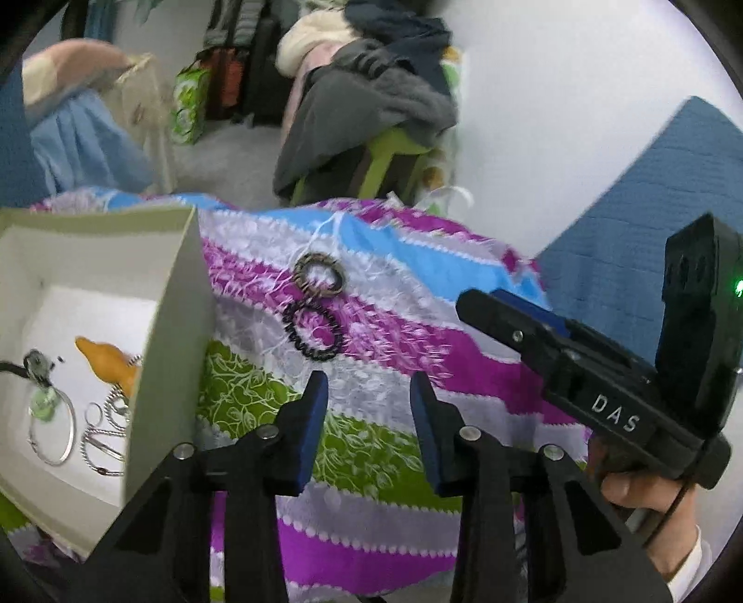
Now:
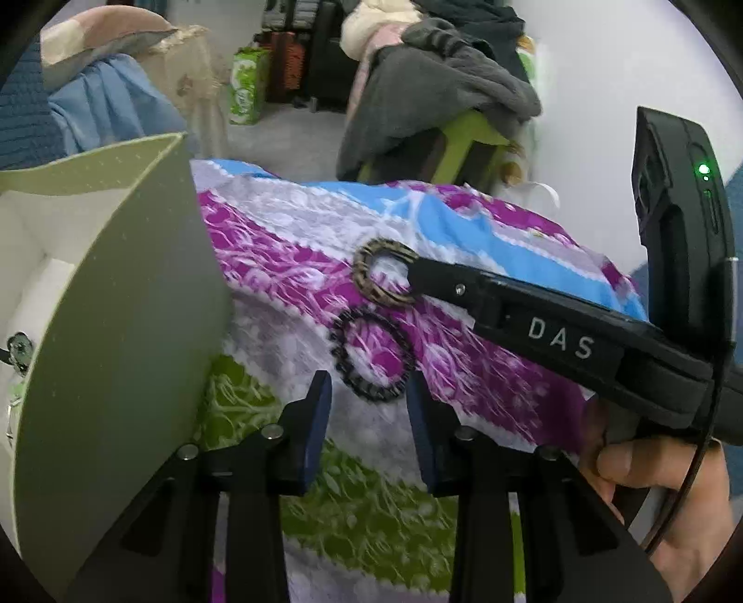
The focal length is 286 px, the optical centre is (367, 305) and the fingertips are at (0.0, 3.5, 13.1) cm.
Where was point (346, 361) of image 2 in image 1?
[295, 335]
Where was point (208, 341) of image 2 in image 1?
[205, 332]
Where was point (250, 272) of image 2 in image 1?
[227, 284]
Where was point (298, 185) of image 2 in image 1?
[250, 215]
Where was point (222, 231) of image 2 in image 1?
[203, 257]
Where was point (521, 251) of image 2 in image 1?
[423, 250]
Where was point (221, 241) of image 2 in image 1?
[207, 265]
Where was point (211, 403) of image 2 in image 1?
[211, 372]
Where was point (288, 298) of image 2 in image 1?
[254, 298]
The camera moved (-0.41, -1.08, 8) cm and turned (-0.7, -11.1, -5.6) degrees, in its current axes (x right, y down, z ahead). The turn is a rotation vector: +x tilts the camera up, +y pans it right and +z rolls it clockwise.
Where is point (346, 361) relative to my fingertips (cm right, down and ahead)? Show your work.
Match in image 1: (295, 335)
Lens distortion: small
With the camera's turn undone = (295, 335) rotated by (0.7, 11.1, 5.6) degrees = (350, 326)
Parallax in y = 326 - 361 = -35 px
Pixels from centre = 326 - 305 = 21 px
Depth = (focal length * move down - pixels from centre * move ahead) / parallax = (286 * (-1.08) - 21 * 8) / (-35) = (-308.88 - 168) / (-35) = -476.88 / (-35) = 13.6 cm
Right of the camera = (x - centre x) * depth / focal length = (346 - 367) * 13.6 / 286 = -1.0 cm
Down from the camera = (y - centre y) * depth / focal length = (361 - 305) * 13.6 / 286 = 2.7 cm
From the fingertips = (right, down, depth) - fingertips = (-1.0, 2.7, 13.6) - (0.0, 3.5, 13.1) = (-1.0, -0.8, 0.5) cm
Between the fingers? maybe
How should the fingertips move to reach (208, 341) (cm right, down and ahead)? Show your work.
Match in image 1: (205, 332)
Lens distortion: too large to triangulate
Estimated depth: about 12.0 cm
Right of the camera: about -7.6 cm
Down from the camera: about 1.7 cm
From the fingertips = (right, down, depth) - fingertips = (-7.6, 1.7, 12.0) - (0.0, 3.5, 13.1) = (-7.6, -1.8, -1.1) cm
Between the fingers? no
